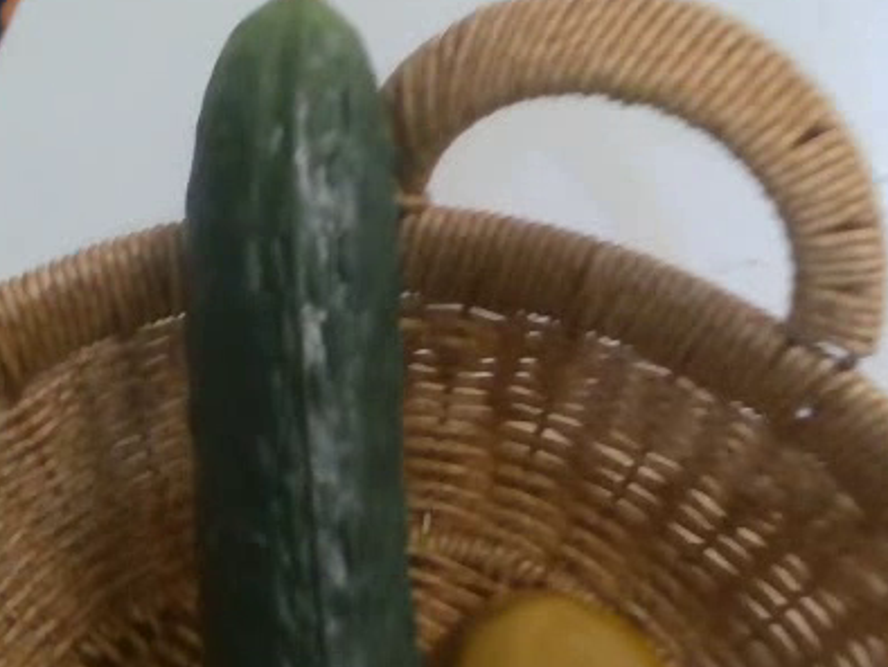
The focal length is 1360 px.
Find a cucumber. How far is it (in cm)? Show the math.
Pixel: (294, 336)
Opposite edges: (193, 451), (401, 440)
Span in the image = √((401 − 193)² + (451 − 440)²) = 208 px
Real span ≈ 3.8 cm
Depth = focal length × real span / span in the image = 1360 × 3.8 / 208 = 24.8 cm
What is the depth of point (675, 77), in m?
0.240
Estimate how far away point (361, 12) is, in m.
0.403
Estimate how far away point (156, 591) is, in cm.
31.2
